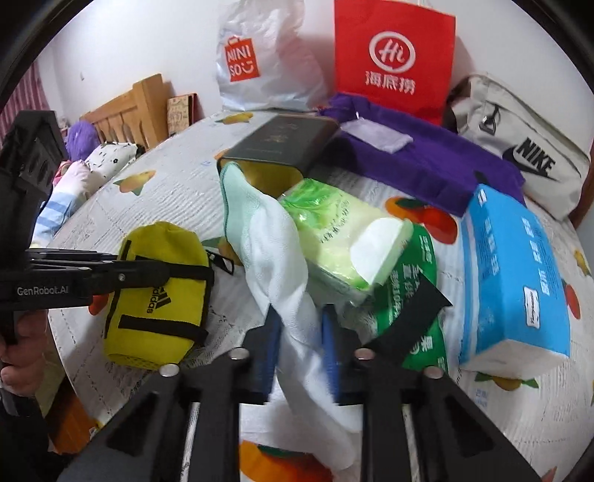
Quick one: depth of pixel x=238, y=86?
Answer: 0.374 m
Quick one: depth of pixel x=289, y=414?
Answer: 0.106 m
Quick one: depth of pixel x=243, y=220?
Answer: 0.133 m
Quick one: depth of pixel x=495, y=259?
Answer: 0.113 m
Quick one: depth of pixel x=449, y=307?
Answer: 0.148 m
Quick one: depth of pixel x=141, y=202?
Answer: 0.236 m
